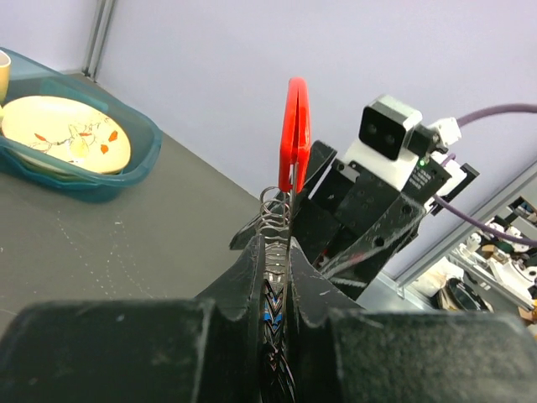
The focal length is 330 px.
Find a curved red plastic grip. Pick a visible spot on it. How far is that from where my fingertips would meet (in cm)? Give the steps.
Where the fingertips would meet: at (274, 244), depth ≈ 14.9 cm
Curved red plastic grip: at (295, 146), depth ≈ 12.1 cm
Ahead = object depth - fingertip depth = 12.1 - 14.9 = -2.8 cm
Right of the fingertips ≈ 0.7 cm
Down from the fingertips ≈ -4.0 cm
Distance = sqrt(ahead^2 + right^2 + down^2) = sqrt((-2.8)^2 + 0.7^2 + (-4.0)^2) = 4.9 cm
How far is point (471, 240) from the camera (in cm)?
121.3
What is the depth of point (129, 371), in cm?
3.0
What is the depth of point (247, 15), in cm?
71.5
